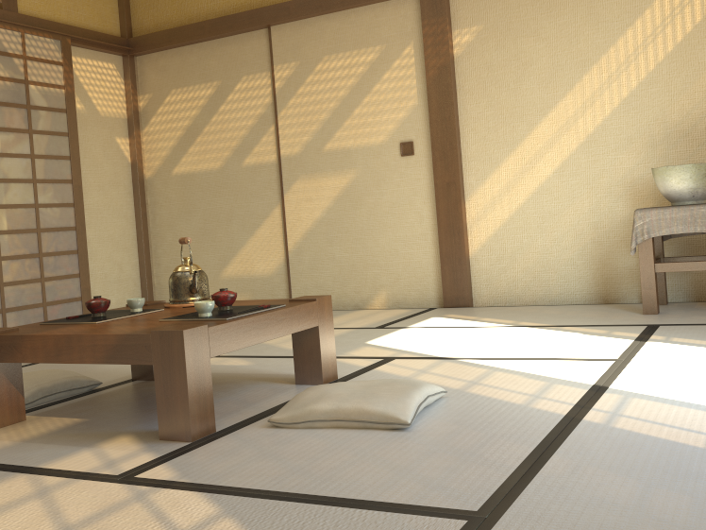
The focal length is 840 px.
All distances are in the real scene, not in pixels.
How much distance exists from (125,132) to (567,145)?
3.67m

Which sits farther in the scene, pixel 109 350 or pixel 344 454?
pixel 109 350

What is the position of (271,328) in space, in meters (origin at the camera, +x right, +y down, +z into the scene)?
(-0.30, 0.23, 3.04)

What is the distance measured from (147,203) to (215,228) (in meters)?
0.73

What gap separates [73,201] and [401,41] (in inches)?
108

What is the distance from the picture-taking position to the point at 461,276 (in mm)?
5850

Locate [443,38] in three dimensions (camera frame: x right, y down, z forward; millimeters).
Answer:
(622, -1565, 5767)

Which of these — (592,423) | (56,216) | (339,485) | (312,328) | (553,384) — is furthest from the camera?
(56,216)

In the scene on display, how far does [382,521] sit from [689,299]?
4.03 m

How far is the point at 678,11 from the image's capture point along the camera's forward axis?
204 inches

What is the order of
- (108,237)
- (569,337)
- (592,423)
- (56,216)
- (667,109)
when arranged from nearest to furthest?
1. (592,423)
2. (569,337)
3. (667,109)
4. (56,216)
5. (108,237)

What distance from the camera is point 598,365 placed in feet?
11.2

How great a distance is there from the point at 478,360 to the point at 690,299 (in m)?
2.22

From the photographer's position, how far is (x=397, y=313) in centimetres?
578

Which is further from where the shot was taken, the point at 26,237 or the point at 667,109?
the point at 26,237

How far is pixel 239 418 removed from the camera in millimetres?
2895

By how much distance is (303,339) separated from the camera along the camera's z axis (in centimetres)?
340

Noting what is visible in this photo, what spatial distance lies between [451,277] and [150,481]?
3.90 m

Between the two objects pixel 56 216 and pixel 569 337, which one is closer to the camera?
pixel 569 337

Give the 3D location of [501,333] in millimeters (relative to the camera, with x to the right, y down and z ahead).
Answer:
(781, 356, 4480)

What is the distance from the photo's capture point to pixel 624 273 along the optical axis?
5.45 meters

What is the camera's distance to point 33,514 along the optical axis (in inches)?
78.9

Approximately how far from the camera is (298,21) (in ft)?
20.8
